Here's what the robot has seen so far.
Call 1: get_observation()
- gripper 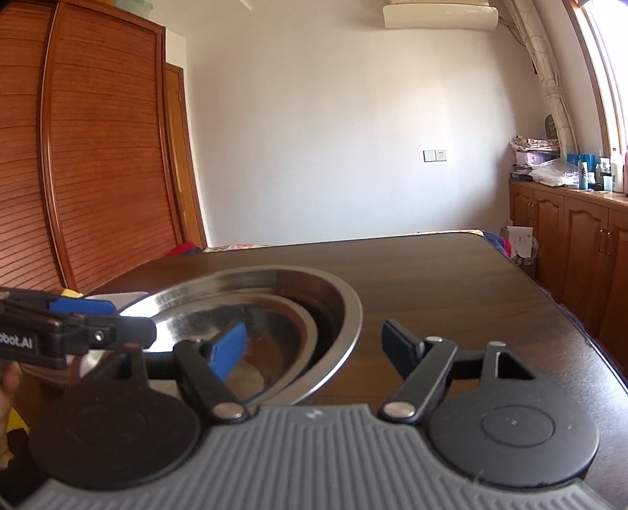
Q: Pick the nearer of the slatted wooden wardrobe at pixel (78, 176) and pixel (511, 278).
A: pixel (511, 278)
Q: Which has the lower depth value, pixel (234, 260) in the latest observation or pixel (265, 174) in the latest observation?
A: pixel (234, 260) in the latest observation
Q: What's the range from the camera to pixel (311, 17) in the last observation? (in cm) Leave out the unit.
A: 166.9
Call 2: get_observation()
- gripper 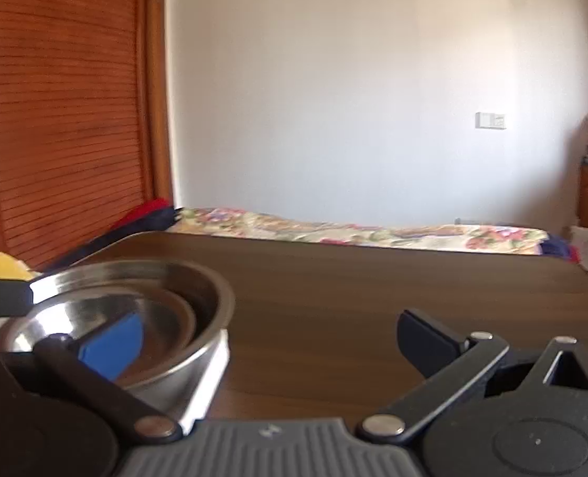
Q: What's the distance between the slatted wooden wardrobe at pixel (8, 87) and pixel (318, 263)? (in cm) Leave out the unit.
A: 88.6
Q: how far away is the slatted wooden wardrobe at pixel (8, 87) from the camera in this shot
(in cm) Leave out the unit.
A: 71.8
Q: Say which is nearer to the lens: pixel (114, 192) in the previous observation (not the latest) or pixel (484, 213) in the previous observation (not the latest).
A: pixel (114, 192) in the previous observation (not the latest)
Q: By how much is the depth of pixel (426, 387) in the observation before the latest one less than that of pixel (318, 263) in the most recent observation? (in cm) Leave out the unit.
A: 39.8
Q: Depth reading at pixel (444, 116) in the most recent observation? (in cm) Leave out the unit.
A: 187.3
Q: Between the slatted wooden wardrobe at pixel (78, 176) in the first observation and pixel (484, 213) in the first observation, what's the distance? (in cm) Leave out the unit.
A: 237.2
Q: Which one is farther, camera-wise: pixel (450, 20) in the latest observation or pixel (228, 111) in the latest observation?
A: pixel (228, 111) in the latest observation
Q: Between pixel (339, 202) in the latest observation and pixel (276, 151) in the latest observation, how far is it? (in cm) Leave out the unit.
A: 46.3
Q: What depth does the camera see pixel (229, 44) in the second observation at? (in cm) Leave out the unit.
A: 205.3
